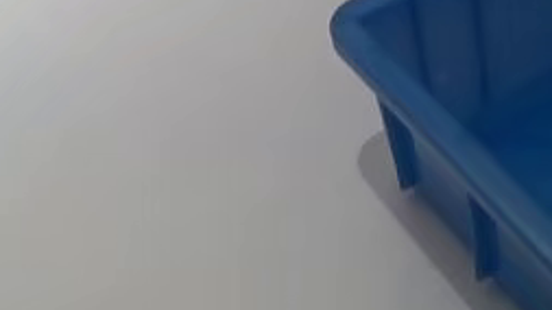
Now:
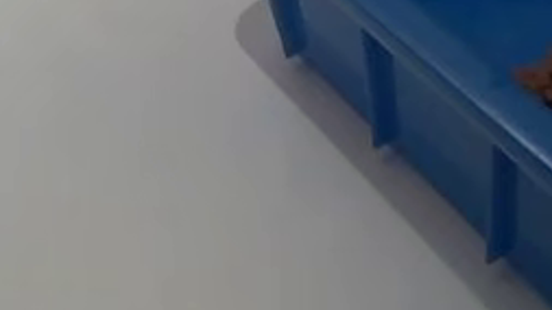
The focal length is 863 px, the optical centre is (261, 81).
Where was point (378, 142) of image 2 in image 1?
[481, 275]
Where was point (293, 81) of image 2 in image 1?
[407, 212]
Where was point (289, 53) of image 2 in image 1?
[404, 186]
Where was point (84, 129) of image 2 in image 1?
[222, 242]
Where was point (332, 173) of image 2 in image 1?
[438, 298]
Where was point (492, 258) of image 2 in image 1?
out of view
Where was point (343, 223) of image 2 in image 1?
out of view
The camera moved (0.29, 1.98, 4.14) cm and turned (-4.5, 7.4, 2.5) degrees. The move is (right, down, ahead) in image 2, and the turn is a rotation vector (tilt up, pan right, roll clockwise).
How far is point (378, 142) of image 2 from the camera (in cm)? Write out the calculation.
Same point in image 1: (481, 275)
Lens distortion: small
With the camera's turn undone = (481, 275) rotated by (4.5, -7.4, -2.5) degrees = (370, 194)
Parallax in y = 194 - 142 = 52 px
Pixels from centre = 194 - 81 = 113 px
Depth = (focal length · move down - pixels from centre · move ahead) / parallax = (863 · 1.98 - 113 · 4.14) / 52 = (1708.74 - 467.82) / 52 = 1240.92 / 52 = 23.9 cm
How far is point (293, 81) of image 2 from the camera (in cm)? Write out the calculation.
Same point in image 1: (407, 212)
Lens distortion: small
With the camera's turn undone = (407, 212) rotated by (4.5, -7.4, -2.5) degrees = (297, 138)
Parallax in y = 138 - 81 = 57 px
Pixels from centre = 138 - 81 = 57 px
Depth = (focal length · move down - pixels from centre · move ahead) / parallax = (863 · 1.98 - 57 · 4.14) / 57 = (1708.74 - 235.98) / 57 = 1472.76 / 57 = 25.8 cm
